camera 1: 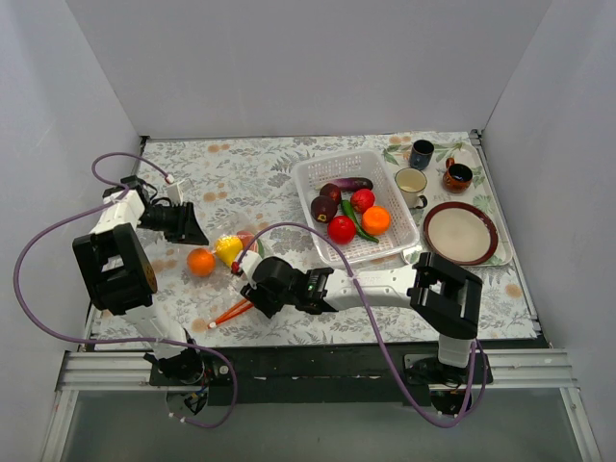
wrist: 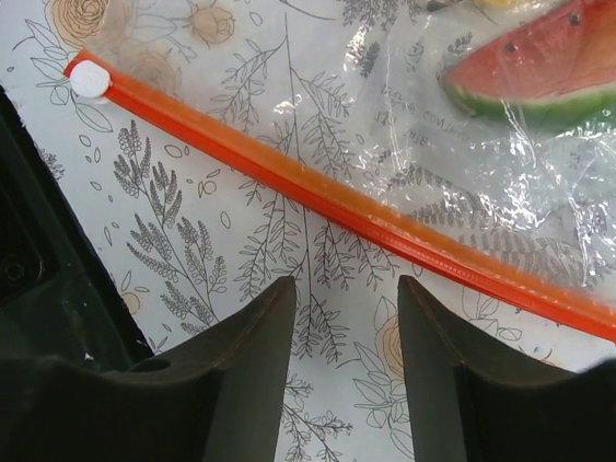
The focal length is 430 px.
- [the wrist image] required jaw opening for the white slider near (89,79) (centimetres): 2
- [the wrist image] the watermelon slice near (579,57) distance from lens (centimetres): 19
